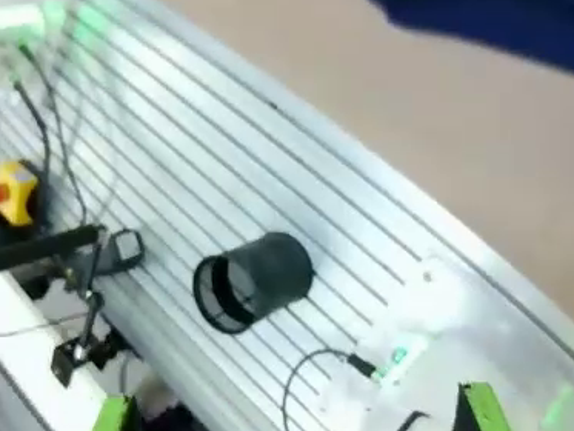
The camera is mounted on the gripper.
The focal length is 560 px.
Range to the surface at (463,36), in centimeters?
30.6 cm
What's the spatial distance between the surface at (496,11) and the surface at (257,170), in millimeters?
351 mm
